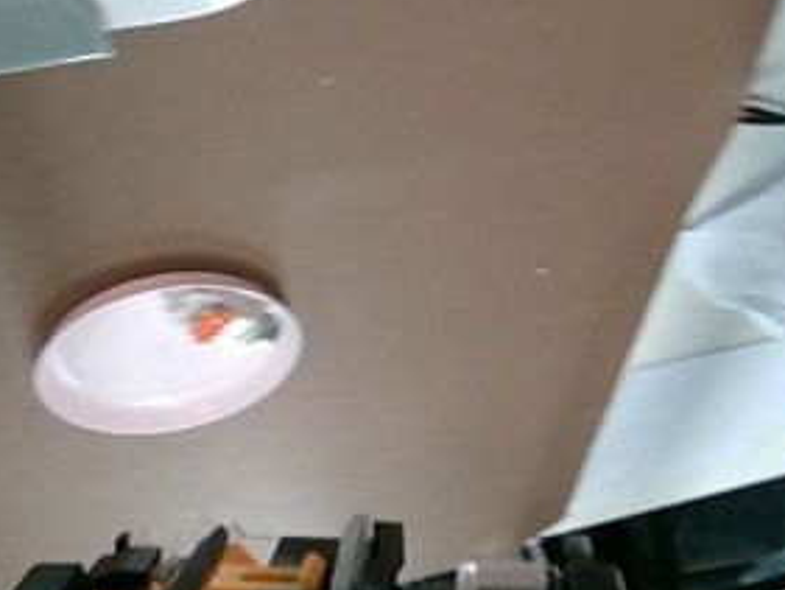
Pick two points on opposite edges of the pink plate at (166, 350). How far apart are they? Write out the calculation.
True span ≈ 18.2 cm
Edge pixels: (40, 352), (300, 352)
Span in pixels = 300 − 40 = 260 px
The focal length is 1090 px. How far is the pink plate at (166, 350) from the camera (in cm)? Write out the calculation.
Distance = focal length × true span ÷ span in pixels = 1090 × 18.2 ÷ 260 = 76.3 cm
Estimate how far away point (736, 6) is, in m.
0.653
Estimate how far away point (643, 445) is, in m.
1.179
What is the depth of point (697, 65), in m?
0.685
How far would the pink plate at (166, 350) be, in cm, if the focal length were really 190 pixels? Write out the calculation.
Distance = focal length × true span ÷ span in pixels = 190 × 18.2 ÷ 260 = 13.3 cm
